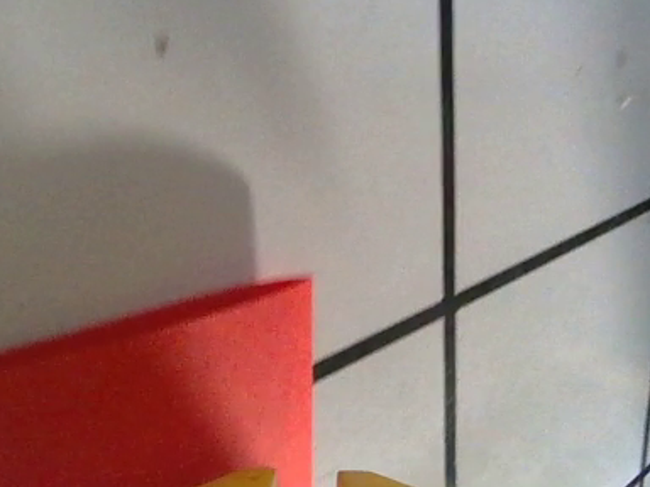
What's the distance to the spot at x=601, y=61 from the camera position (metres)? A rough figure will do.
0.16
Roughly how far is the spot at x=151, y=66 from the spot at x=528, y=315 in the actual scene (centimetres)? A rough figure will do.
11
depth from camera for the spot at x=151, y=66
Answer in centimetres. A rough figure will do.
8
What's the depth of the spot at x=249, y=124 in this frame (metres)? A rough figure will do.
0.10
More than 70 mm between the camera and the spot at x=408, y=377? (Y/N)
Y.
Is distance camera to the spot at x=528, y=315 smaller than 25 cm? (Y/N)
Y.
